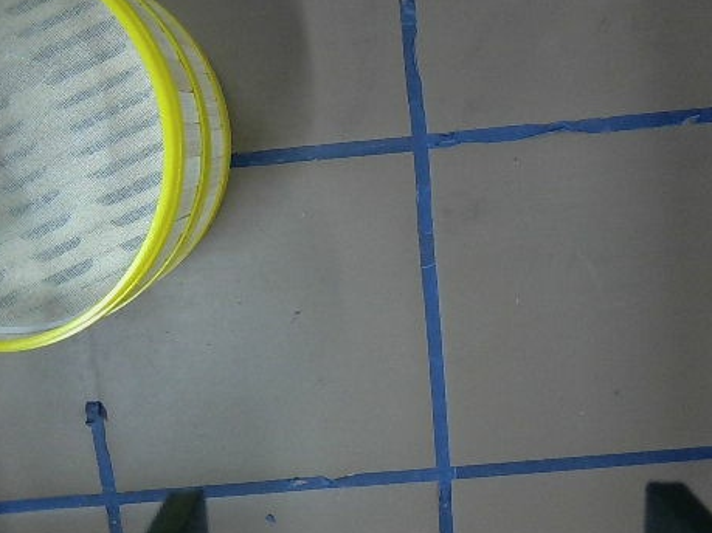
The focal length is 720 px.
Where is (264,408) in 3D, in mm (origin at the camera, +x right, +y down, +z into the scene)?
(-65, 101, 519)

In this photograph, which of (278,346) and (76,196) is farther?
(278,346)

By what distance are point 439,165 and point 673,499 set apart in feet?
1.181

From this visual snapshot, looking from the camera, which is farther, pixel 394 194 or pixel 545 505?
pixel 545 505

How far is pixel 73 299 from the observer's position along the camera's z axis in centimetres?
41.5

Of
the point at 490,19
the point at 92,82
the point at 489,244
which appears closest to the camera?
the point at 92,82

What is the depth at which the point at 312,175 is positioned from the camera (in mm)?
482

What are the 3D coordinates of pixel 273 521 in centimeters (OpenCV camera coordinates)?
(-6.0, 18.7, 53.7)

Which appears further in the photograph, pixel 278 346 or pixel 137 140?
pixel 278 346

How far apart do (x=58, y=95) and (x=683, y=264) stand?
0.405 m

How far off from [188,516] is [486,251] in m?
0.378

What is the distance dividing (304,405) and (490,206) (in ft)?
0.627

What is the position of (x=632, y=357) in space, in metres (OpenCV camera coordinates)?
(0.192, 0.063, 0.501)

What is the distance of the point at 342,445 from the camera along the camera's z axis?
1.714ft

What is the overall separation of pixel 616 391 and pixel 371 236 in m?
0.204

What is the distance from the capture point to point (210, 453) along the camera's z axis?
0.528 m

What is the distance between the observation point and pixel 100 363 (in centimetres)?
51.6

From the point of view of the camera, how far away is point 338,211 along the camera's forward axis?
487mm

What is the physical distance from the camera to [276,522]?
1.763ft

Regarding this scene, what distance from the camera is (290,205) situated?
1.597 ft

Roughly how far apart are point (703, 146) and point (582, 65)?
97mm

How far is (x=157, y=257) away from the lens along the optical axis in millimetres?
369

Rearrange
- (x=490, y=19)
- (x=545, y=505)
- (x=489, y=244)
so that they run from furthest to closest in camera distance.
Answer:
(x=545, y=505)
(x=489, y=244)
(x=490, y=19)
